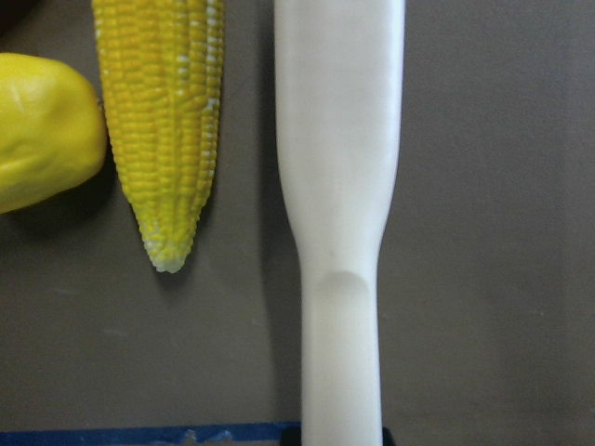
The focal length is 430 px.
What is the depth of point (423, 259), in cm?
21.3
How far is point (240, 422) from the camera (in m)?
0.23
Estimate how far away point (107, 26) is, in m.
0.16
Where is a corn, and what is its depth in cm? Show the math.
Position in the image: (160, 46)
Edges: (110, 136), (217, 136)
Size in the image = 217 - 110 = 107 px
True size ≈ 4.3 cm
Distance from the camera = focal length * true size / size in the image = 430 * 4.3 / 107 = 17.3 cm
